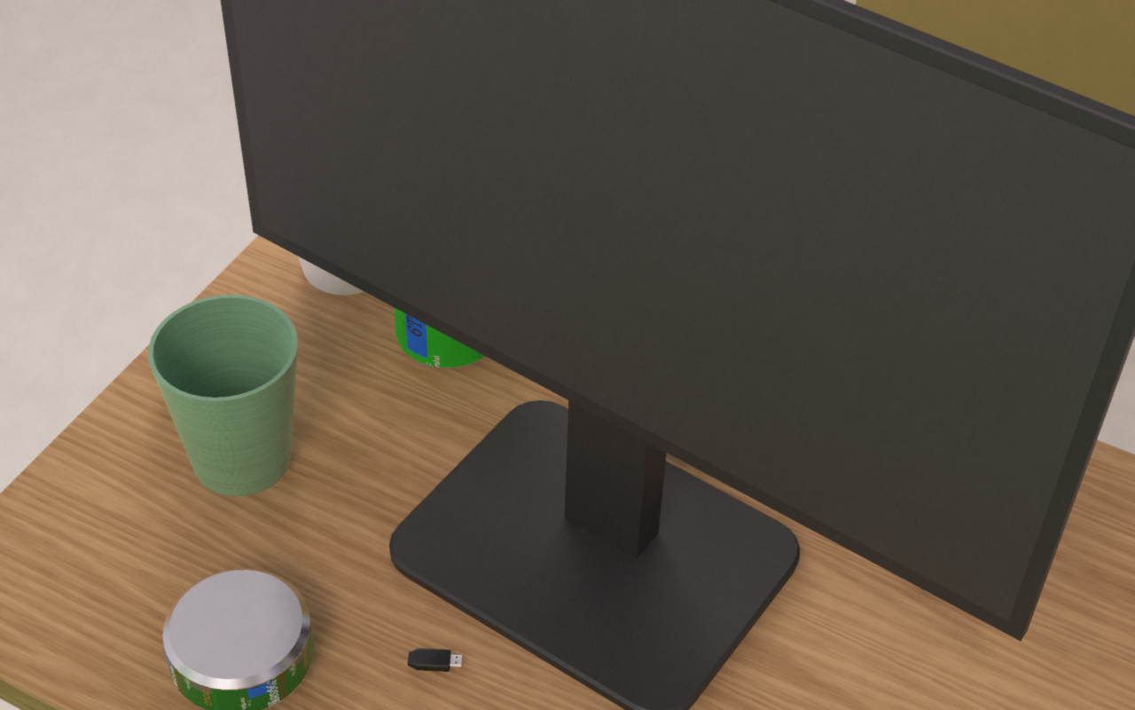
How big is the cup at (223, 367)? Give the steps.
Real size ≈ 12.8 cm
Edge pixels: (223, 295), (223, 494)
Apparent size = 494 - 295 = 199 px
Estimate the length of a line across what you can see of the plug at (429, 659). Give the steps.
Real size ≈ 3.2 cm
Edge pixels: (408, 658), (461, 661)
Apparent size = √((461 - 408)² + (661 - 658)²) = 53 px
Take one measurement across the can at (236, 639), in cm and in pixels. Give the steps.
Real size ≈ 8.5 cm
Edge pixels: (163, 639), (312, 639)
Apparent size = 312 - 163 = 149 px
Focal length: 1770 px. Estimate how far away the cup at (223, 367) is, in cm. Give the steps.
Distance from the camera = focal length · real size / apparent size = 1770 · 12.8 / 199 = 113.8 cm
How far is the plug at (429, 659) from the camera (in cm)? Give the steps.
Distance from the camera = focal length · real size / apparent size = 1770 · 3.2 / 53 = 106.9 cm
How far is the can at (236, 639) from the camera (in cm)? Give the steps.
Distance from the camera = focal length · real size / apparent size = 1770 · 8.5 / 149 = 101.0 cm
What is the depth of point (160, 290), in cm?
251.0
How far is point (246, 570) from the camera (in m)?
1.059
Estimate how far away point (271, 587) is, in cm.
105.0
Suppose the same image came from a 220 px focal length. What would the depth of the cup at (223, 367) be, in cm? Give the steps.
Distance from the camera = focal length · real size / apparent size = 220 · 12.8 / 199 = 14.2 cm
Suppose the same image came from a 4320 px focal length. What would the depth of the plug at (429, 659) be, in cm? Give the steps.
Distance from the camera = focal length · real size / apparent size = 4320 · 3.2 / 53 = 260.8 cm
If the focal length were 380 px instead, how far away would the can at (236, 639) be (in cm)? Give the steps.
Distance from the camera = focal length · real size / apparent size = 380 · 8.5 / 149 = 21.7 cm
